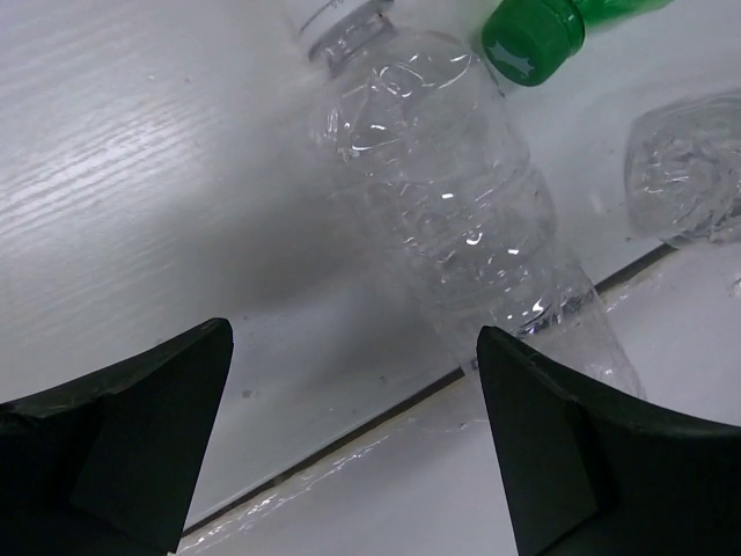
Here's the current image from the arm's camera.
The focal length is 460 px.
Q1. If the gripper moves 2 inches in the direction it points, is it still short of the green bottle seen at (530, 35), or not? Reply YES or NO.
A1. YES

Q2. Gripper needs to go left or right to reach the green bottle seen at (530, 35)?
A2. My answer: right.

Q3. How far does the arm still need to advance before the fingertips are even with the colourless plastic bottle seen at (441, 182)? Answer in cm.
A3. Something like 7.8 centimetres.

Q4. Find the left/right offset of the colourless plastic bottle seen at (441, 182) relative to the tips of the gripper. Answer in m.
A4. About 0.036 metres to the right.

